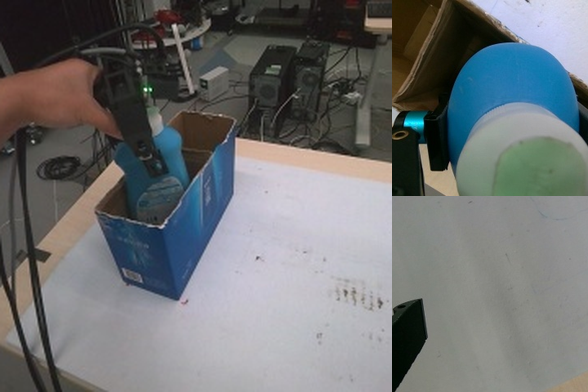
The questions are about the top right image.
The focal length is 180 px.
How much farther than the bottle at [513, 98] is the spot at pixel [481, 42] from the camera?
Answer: 200 mm
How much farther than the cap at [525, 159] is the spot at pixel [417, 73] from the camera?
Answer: 93 mm
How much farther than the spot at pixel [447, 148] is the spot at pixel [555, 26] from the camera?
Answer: 189 mm
